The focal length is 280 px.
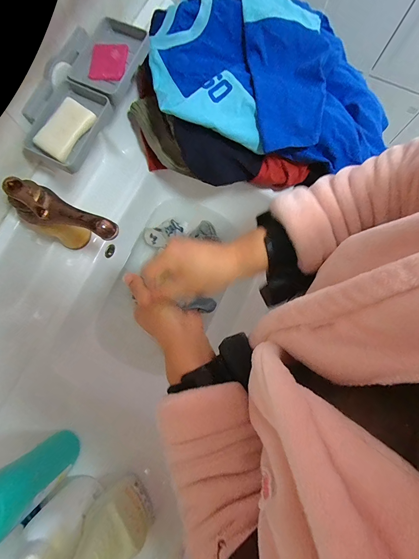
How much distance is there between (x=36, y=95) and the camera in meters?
0.43

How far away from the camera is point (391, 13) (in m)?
0.59

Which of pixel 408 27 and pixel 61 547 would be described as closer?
pixel 61 547

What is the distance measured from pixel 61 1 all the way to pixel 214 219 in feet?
1.46

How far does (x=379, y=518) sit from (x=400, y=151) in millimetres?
299

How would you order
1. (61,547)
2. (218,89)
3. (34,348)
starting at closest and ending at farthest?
1. (61,547)
2. (218,89)
3. (34,348)

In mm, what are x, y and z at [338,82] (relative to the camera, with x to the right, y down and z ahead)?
(231, -353, 504)

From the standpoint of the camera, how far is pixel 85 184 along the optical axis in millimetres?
580

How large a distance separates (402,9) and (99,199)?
73.4 cm

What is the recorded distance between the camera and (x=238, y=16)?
48.5cm

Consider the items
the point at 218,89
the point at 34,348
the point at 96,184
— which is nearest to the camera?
the point at 218,89

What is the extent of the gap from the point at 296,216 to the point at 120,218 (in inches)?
17.84

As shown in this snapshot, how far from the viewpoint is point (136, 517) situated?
41.5 centimetres

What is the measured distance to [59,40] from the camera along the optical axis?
0.43 m

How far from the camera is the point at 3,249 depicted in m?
0.50

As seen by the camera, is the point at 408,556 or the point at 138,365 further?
the point at 138,365

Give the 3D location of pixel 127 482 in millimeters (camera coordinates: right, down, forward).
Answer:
(-130, 323, 447)

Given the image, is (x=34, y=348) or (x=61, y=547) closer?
(x=61, y=547)

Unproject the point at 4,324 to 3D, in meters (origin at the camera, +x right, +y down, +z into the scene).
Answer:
(-0.360, 0.079, 0.495)

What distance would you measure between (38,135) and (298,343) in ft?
1.54

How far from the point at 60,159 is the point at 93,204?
6.81 inches

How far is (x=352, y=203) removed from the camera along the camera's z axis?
28.0cm

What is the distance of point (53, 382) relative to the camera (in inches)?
20.80
